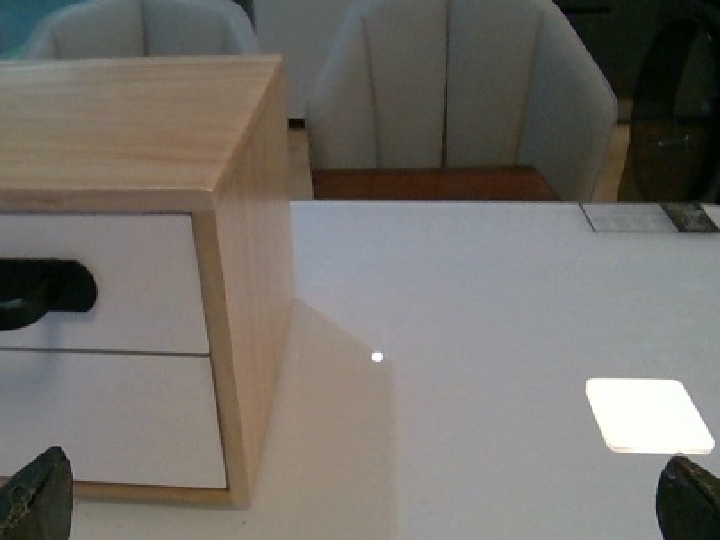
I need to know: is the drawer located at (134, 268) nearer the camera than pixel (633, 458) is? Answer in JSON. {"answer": true}
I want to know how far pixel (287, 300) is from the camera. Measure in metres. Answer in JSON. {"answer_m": 0.604}
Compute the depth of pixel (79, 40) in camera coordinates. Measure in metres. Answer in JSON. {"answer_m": 1.177}
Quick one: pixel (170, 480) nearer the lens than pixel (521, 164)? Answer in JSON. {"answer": true}
